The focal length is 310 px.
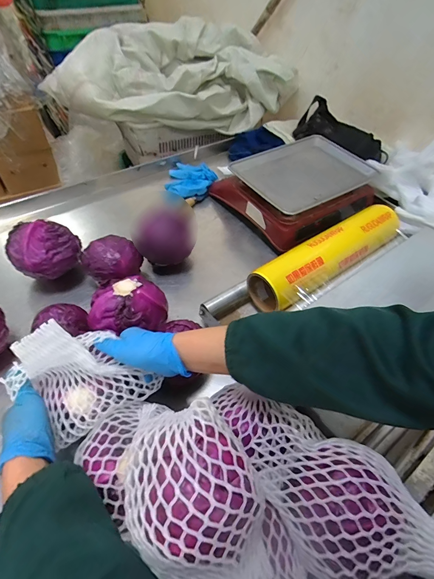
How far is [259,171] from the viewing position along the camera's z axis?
758 millimetres

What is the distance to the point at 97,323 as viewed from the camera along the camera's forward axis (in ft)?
1.612

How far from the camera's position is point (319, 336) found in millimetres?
305

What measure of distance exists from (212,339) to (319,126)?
3.296 ft

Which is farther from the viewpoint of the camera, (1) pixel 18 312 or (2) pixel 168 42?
(2) pixel 168 42

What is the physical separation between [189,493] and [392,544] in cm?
18.9

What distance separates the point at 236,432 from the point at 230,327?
0.124 metres

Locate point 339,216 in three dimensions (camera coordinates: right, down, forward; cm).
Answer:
(31.8, -18.9, 79.1)

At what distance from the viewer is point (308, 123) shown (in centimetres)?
106.9

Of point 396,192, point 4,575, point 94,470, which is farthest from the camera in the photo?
point 396,192

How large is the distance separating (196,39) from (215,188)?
0.820 metres

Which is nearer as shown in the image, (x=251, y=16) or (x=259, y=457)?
(x=259, y=457)

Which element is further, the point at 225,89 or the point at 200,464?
the point at 225,89

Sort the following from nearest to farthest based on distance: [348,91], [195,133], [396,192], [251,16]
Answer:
[396,192], [348,91], [195,133], [251,16]

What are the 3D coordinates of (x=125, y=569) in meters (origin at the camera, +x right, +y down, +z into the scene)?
(-0.074, 0.224, 0.245)

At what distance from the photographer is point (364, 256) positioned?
24.24 inches

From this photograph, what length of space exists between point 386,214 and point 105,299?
607 mm

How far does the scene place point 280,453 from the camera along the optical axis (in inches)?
13.13

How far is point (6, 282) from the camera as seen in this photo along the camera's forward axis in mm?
668

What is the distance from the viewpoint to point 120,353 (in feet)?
1.292

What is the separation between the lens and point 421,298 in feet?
1.807

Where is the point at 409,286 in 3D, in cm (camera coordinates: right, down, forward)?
(35.8, -0.6, 57.0)

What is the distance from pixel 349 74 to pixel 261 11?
560 millimetres
